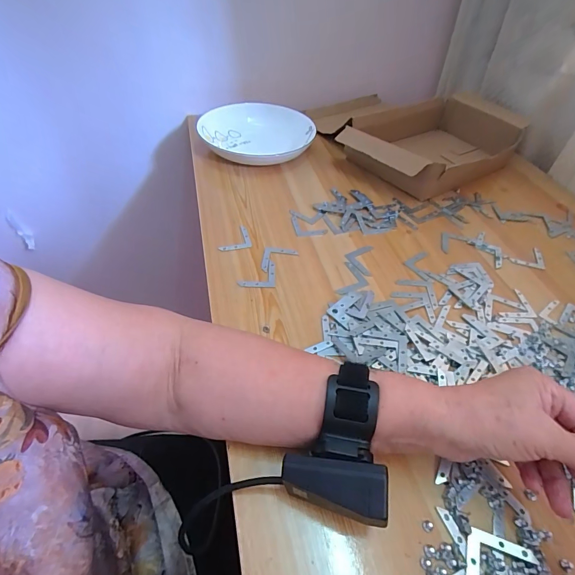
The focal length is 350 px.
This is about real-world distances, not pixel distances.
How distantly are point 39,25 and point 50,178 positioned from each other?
1.498 ft

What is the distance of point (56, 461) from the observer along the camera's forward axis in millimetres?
188

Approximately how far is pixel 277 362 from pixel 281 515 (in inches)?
4.15

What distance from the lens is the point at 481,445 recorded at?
21.8 centimetres

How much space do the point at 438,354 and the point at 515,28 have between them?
2.313ft

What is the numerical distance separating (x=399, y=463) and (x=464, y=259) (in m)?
0.290

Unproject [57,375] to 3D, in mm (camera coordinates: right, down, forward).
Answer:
(-136, 52, 205)

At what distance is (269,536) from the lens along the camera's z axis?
23.7cm

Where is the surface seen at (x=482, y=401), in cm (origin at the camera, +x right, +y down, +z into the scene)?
(12.6, 7.4, 22.4)

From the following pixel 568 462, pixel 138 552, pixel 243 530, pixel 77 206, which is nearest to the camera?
pixel 568 462

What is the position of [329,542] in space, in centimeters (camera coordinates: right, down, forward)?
(2.9, 17.4, 23.6)

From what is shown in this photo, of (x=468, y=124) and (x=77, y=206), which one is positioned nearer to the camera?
(x=468, y=124)

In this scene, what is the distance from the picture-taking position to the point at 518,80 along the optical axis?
0.693m

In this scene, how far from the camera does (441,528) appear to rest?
246 millimetres

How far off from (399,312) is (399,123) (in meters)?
0.489

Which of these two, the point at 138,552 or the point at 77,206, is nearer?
the point at 138,552

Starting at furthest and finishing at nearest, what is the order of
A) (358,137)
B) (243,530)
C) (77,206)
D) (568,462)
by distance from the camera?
(77,206), (358,137), (243,530), (568,462)

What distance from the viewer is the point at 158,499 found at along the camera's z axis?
38.4cm

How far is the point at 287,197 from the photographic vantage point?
20.21 inches

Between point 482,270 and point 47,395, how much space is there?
46.4cm

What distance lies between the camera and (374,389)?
240 millimetres

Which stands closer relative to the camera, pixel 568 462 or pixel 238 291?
pixel 568 462

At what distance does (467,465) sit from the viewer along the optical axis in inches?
10.70
